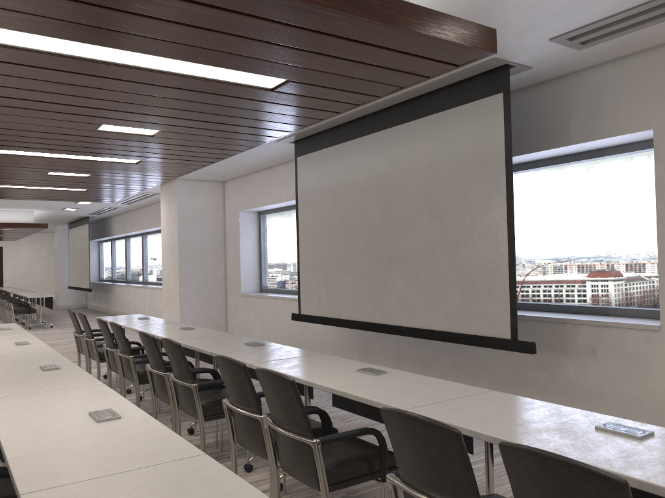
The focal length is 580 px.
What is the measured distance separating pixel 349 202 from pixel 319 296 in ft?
3.93

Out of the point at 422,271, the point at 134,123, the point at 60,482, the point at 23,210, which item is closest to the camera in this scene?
the point at 60,482

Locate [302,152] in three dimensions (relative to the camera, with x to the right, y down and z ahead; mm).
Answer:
(-366, -1171, 6975)

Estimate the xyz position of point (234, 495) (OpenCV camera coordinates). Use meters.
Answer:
(-0.28, 0.70, 1.64)

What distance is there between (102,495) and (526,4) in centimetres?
330

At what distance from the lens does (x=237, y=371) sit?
3078mm

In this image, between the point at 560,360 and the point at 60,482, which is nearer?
the point at 60,482

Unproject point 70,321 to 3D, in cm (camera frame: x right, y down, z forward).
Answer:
(-693, 193, 1523)

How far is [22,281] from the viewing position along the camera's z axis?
23.3 m

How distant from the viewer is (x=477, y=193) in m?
4.71

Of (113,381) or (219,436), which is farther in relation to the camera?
(113,381)

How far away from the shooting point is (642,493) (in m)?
2.23

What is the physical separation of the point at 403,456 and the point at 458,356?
3.89 m

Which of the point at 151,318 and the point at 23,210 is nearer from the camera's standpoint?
the point at 151,318

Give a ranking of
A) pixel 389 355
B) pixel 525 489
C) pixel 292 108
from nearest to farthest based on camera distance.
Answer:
pixel 525 489 → pixel 292 108 → pixel 389 355

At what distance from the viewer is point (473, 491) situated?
1.79 meters

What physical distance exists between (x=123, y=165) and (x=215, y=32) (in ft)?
12.0

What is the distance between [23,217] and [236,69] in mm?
13885

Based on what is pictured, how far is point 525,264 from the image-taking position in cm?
559

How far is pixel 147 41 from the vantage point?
2.62m

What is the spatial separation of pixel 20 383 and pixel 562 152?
4.48 m

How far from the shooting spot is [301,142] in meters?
7.00

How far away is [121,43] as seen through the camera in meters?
2.63
